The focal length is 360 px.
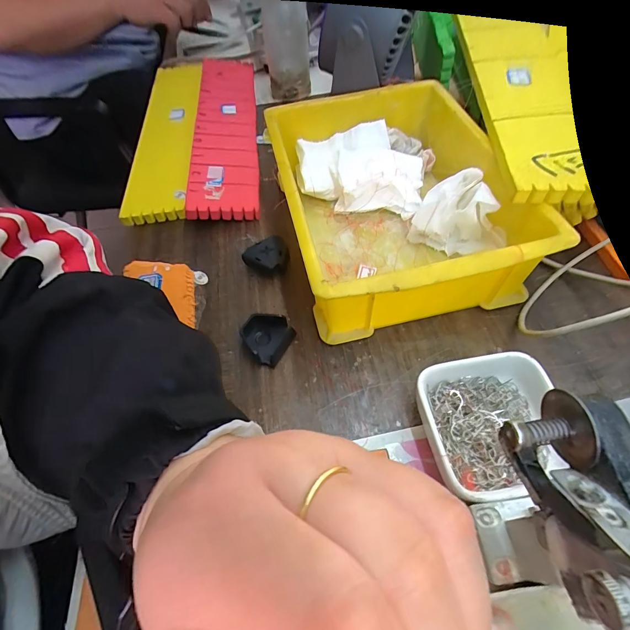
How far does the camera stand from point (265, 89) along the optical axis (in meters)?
0.531

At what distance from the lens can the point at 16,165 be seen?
786 millimetres

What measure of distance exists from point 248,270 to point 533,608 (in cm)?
29.1

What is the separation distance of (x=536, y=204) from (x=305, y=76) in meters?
0.386

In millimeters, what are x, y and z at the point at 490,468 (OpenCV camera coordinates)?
(102, 89, 208)

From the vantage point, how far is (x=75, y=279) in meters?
0.219

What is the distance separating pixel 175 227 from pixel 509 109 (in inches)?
13.02

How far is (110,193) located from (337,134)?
27.34 inches

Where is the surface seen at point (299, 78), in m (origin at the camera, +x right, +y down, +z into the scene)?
(-0.021, -0.324, 0.488)

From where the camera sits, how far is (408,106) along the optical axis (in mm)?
364

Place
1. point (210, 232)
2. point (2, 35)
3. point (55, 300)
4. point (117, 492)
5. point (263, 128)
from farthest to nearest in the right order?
point (2, 35), point (263, 128), point (210, 232), point (55, 300), point (117, 492)

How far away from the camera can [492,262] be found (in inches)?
8.90

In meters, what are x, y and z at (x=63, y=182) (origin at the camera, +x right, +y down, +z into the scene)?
(-0.583, -0.307, 0.825)

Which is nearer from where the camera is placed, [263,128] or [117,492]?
[117,492]

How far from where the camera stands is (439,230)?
1.016ft

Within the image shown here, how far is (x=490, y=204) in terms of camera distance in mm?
278

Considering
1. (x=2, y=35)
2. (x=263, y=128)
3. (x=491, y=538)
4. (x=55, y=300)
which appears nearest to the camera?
(x=491, y=538)

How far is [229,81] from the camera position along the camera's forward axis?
49.3cm

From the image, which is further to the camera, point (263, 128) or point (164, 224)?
point (263, 128)

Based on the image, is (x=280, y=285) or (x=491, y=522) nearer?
(x=491, y=522)

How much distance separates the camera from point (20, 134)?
730mm

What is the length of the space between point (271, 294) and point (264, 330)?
0.123 ft

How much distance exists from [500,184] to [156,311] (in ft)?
0.879
